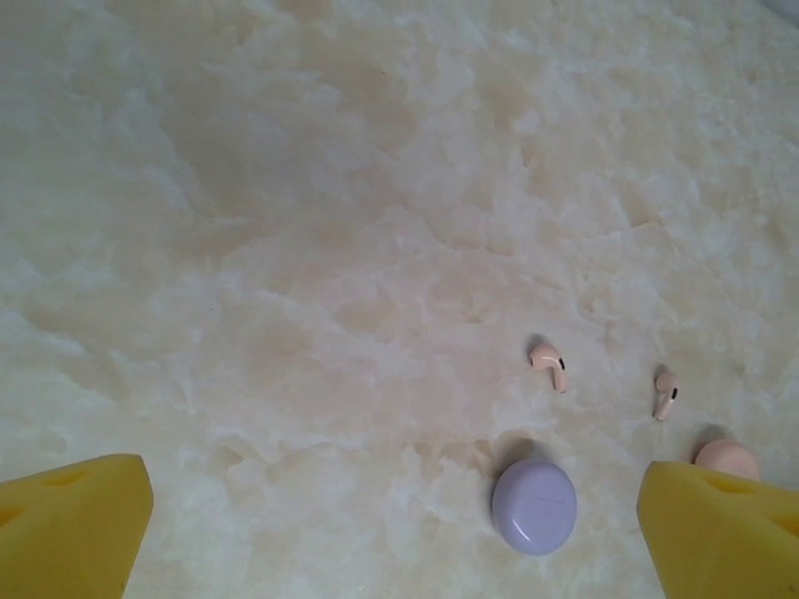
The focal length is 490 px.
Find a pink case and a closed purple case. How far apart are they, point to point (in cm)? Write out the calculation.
Pink case: at (724, 458), depth ≈ 31.8 cm
Closed purple case: at (534, 503), depth ≈ 25.4 cm
Difference in the image plane ≈ 14.4 cm
Depth difference = 31.8 - 25.4 = 6.4 cm
Distance = √(difference in the image plane² + depth difference²) = √(14.4² + 6.4²) = 15.8 cm
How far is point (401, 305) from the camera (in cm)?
26.1
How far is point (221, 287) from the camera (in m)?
0.227
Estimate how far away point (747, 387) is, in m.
0.366
